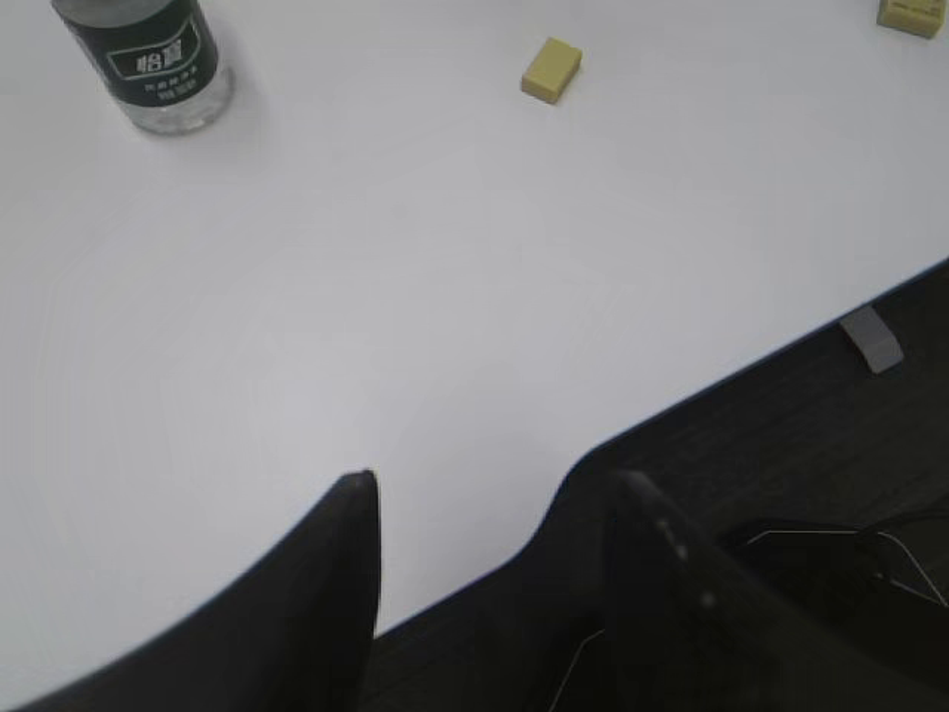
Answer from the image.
Assuming the axes x right, y down, z forward, what is the location of the bottle in mm relative to the camera?
Answer:
-141, -123, 321
How far is the yellow eraser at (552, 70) from the fingertips along the camera's axes (x right, y down, z forward)? Express x, y, z in mm as the signed offset from the fingertips to it.
Answer:
38, -172, 265
